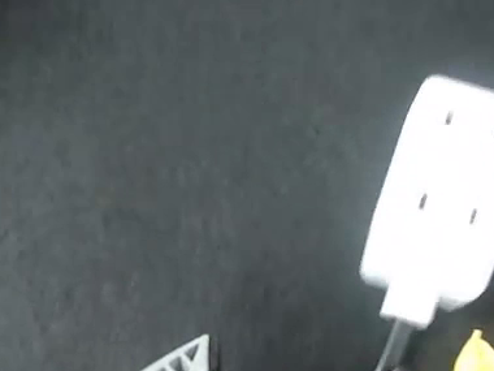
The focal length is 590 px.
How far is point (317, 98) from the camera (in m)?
0.162
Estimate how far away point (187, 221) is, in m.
0.157
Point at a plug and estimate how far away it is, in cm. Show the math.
Location: (447, 202)
Edges: (408, 322), (485, 88)
Span in pixels = √((485 − 408)² + (322 − 88)²) = 246 px
Real span ≈ 5.9 cm
Distance from the camera = focal length × real span ÷ span in pixels = 590 × 5.9 ÷ 246 = 14.2 cm
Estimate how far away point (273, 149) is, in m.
0.160
